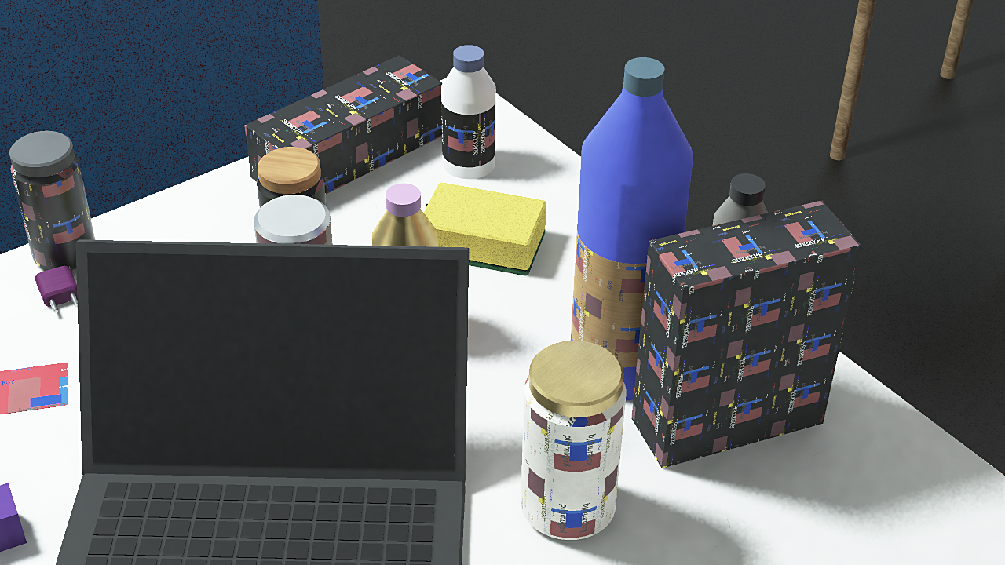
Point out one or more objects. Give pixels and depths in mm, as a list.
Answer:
- box [741, 330]: 1171 mm
- bottle [626, 210]: 1171 mm

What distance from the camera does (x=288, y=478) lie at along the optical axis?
121.7 cm

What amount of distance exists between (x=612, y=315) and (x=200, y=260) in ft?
1.102

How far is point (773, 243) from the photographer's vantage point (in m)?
1.158

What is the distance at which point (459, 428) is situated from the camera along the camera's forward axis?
1.210 meters

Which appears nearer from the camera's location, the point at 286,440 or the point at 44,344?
the point at 286,440

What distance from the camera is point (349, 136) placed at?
1.502 metres

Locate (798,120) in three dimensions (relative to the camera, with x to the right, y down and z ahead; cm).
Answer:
(55.8, -30.5, 283.5)

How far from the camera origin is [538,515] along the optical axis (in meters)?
1.175

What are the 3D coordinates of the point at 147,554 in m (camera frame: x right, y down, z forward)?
(-0.272, 0.209, 1.155)

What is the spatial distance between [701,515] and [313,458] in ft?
1.034

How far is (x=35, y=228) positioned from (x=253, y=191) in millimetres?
228

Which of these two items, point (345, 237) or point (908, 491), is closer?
point (908, 491)

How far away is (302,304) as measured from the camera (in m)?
1.194

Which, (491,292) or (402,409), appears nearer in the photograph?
(402,409)

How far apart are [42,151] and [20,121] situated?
463mm

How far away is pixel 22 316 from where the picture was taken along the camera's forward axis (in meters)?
1.378

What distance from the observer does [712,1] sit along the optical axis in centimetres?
316.2
